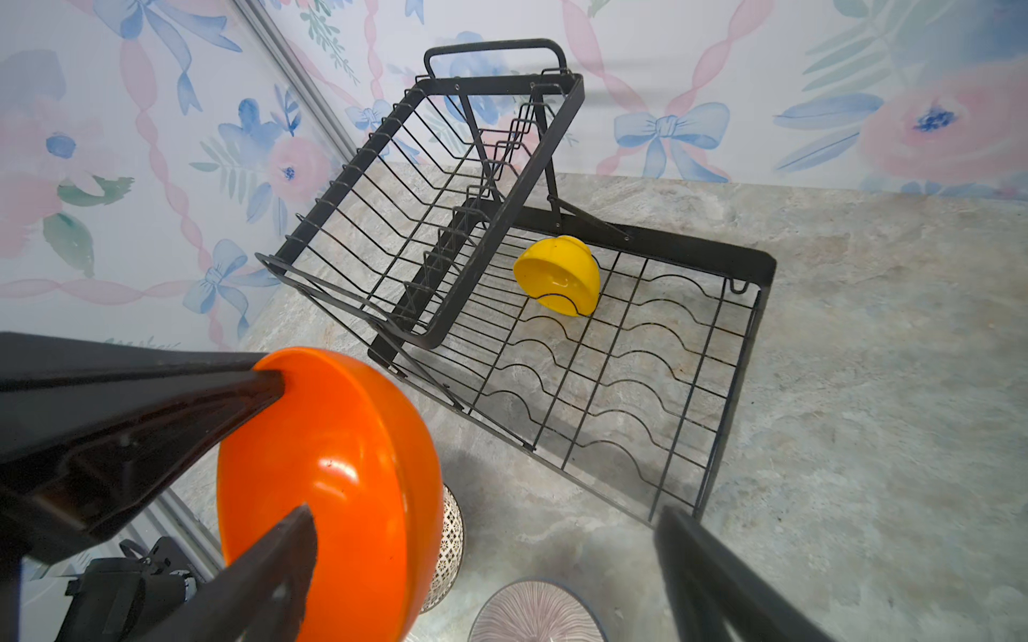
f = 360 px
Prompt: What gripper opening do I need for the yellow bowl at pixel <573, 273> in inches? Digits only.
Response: 3.9

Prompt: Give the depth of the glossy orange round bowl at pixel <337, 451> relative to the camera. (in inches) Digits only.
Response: 6.4

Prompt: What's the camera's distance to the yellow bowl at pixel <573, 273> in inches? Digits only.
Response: 15.5

